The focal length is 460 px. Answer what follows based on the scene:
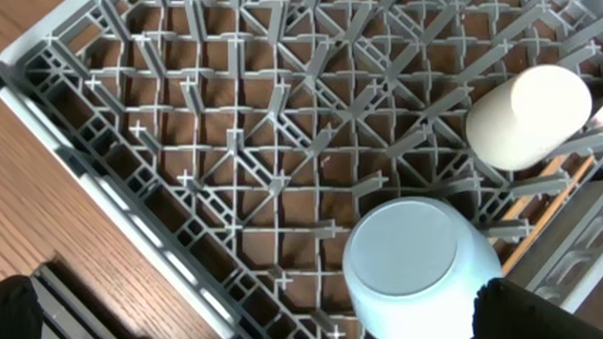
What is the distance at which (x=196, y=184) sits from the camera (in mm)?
425

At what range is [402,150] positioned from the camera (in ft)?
1.470

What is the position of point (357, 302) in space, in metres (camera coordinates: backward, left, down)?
(-0.366, -0.041, 0.101)

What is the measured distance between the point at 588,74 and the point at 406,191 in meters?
0.230

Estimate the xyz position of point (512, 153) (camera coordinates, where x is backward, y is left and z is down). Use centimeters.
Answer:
(-40.5, -17.5, -1.4)

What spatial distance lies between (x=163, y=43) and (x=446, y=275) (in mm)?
324

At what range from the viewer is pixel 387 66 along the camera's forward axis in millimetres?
473

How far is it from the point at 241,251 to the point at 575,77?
11.93 inches

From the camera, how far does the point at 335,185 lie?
17.69 inches

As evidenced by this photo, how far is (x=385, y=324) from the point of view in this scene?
0.350 metres

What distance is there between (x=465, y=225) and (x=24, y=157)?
0.400 metres

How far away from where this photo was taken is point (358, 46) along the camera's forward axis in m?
0.472

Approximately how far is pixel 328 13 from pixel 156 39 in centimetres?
17.9

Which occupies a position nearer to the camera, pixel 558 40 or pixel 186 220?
pixel 186 220

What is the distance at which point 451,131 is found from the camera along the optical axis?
461 mm

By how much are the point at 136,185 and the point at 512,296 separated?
387mm

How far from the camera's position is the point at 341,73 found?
18.22 inches

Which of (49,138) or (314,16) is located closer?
(49,138)

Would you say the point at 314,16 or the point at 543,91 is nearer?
the point at 543,91

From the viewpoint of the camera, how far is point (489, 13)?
0.495 metres

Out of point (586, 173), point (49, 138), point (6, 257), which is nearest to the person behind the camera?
point (49, 138)

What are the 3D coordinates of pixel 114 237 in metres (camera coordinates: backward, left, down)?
(-0.426, 0.177, 0.064)

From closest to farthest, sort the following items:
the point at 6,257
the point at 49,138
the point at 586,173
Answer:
the point at 49,138 → the point at 6,257 → the point at 586,173
